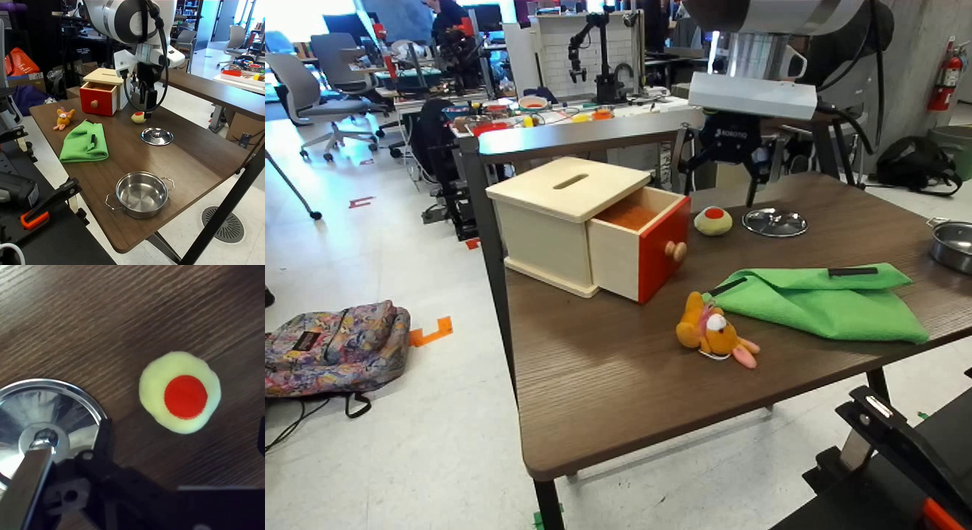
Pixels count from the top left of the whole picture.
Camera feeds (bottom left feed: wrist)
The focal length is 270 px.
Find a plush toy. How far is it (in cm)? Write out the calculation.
Position in the image: (180, 393)
Opposite edges: (144, 368), (213, 412)
Apparent span = √((213 − 144)² + (412 − 368)²) = 82 px
Physical span ≈ 5.8 cm
Depth = focal length × physical span ÷ apparent span = 270 × 5.8 ÷ 82 = 19.1 cm
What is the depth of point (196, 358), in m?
0.187
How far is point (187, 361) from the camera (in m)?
0.181
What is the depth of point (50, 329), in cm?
18.1
